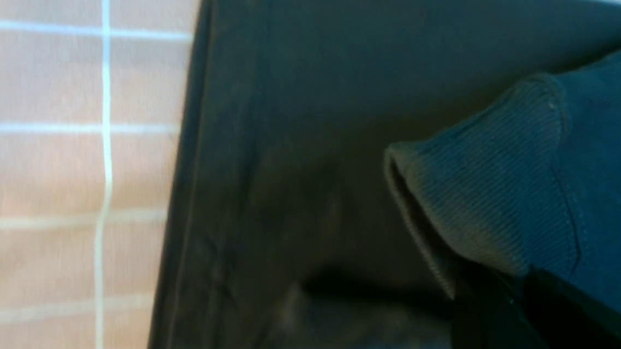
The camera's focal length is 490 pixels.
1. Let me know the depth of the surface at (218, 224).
approx. 204 mm
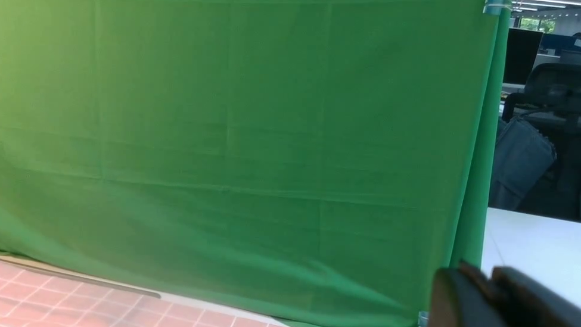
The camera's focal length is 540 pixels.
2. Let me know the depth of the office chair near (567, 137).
approx. 2069 mm
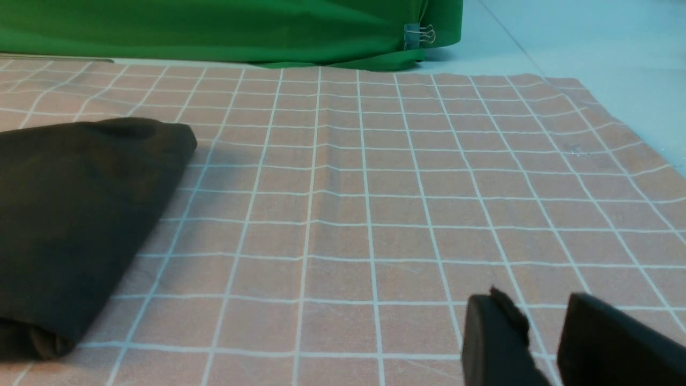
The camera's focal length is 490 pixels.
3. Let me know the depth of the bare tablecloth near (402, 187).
approx. 419 mm
